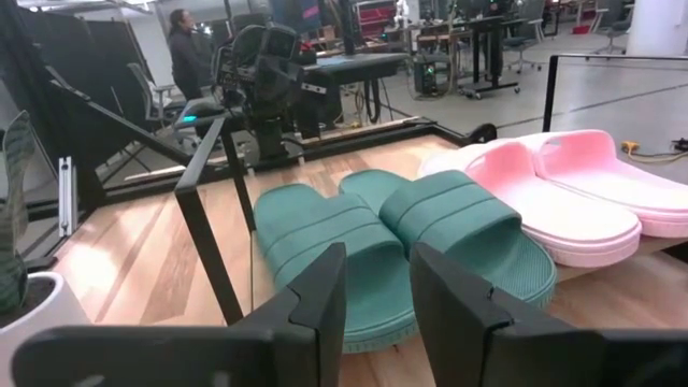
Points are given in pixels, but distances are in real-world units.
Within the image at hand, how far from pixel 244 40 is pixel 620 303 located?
0.552 m

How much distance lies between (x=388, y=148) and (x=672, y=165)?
2835mm

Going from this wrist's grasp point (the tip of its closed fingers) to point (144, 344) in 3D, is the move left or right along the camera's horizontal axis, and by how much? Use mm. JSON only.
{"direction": "left", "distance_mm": 31}

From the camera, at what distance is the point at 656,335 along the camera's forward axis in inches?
1.37

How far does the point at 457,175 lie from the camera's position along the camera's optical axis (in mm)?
324

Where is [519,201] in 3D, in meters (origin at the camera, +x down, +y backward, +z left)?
(0.006, -0.321, -0.161)

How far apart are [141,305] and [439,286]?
0.414 meters

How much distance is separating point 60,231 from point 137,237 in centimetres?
15.3

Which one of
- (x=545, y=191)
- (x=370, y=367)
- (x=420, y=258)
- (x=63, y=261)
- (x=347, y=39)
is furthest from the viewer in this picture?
(x=347, y=39)

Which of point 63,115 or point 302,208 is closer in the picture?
point 302,208

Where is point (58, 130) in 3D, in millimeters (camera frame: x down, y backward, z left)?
(-118, -627, 520)

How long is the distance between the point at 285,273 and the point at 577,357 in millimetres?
233

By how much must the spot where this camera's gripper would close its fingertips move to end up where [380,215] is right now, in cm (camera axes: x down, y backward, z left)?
(0.0, -20.8, -2.1)

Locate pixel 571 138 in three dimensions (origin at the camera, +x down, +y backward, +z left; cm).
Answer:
(-6.2, -37.5, -24.5)

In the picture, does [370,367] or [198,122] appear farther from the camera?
[198,122]

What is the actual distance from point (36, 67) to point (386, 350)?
0.717 meters

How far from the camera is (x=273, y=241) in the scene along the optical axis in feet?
0.944

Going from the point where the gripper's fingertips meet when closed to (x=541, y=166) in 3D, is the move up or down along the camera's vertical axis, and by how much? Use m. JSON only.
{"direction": "up", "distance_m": 0.049}

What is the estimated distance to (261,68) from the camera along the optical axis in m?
0.517

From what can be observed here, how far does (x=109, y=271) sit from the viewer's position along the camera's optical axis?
470 millimetres

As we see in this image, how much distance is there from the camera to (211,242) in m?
0.198

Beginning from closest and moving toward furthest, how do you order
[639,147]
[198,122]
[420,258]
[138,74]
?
1. [420,258]
2. [198,122]
3. [639,147]
4. [138,74]

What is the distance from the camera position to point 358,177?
16.95 inches

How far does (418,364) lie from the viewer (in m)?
0.270

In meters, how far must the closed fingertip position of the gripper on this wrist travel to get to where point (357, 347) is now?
0.143

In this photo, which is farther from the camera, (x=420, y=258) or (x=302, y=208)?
(x=302, y=208)

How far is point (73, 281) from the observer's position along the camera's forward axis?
459 mm
